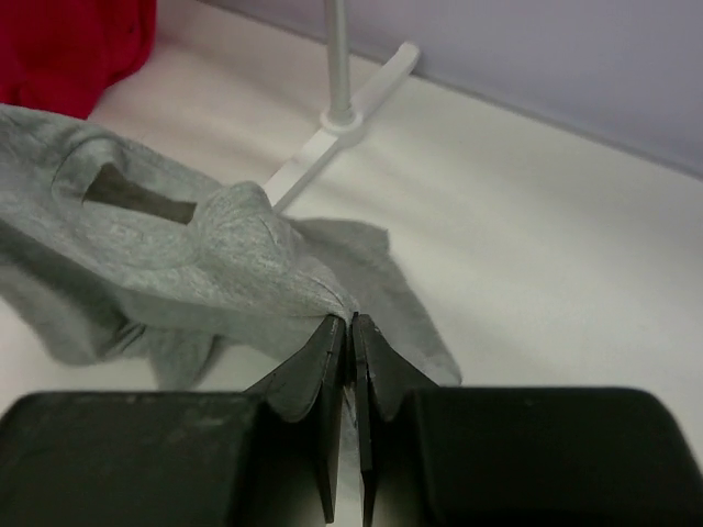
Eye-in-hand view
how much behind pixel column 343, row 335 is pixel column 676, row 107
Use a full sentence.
Compared with pixel column 343, row 335, pixel column 676, row 107 is farther from the lens by 39.0 centimeters.
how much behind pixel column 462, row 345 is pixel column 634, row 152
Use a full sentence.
Compared with pixel column 462, row 345, pixel column 634, row 152 is farther from the lens by 14.1 centimeters.
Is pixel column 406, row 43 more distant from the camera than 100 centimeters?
No.
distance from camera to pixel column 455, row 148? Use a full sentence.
The estimated depth of pixel column 455, row 148 from the camera is 55.9 centimeters.
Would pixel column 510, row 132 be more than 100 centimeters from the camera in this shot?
No.
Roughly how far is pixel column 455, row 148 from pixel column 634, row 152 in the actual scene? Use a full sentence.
The Euclidean distance from pixel column 455, row 148 to pixel column 634, row 152 measures 24.2 centimeters.
